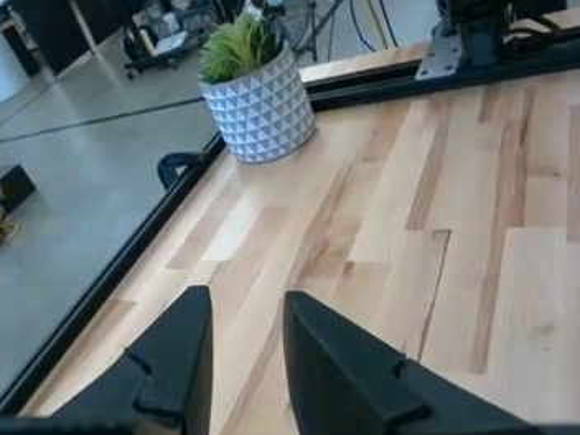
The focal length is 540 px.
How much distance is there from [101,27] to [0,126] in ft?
4.61

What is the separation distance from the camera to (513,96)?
661mm

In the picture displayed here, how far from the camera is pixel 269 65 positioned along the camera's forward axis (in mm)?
684

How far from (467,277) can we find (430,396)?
41.4 cm

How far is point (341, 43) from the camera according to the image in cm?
310.2

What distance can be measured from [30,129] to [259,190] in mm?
4513

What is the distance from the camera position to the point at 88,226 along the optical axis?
2.75 m

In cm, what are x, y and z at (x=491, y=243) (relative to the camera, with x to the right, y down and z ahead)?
(16.8, 2.2, 48.5)

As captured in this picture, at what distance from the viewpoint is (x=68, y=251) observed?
2.61 metres

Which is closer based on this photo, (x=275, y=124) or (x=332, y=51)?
(x=275, y=124)

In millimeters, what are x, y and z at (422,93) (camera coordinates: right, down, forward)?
(170, -164, 741)

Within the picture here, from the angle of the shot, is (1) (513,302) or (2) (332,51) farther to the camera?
(2) (332,51)

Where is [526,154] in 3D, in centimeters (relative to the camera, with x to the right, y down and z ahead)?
(22.8, -6.2, 56.8)

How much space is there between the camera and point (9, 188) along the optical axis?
128.64 inches

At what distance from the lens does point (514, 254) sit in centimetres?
46.5

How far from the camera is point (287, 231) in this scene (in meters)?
0.59

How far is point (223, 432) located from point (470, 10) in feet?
1.78

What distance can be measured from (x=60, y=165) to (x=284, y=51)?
3371 millimetres

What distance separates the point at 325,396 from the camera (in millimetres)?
80

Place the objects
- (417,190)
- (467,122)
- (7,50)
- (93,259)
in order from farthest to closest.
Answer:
(7,50) > (93,259) > (467,122) > (417,190)

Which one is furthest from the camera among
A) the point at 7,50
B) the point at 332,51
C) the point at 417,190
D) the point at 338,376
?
the point at 7,50

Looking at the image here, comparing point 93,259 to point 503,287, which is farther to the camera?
point 93,259

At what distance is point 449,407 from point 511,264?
1.388 feet
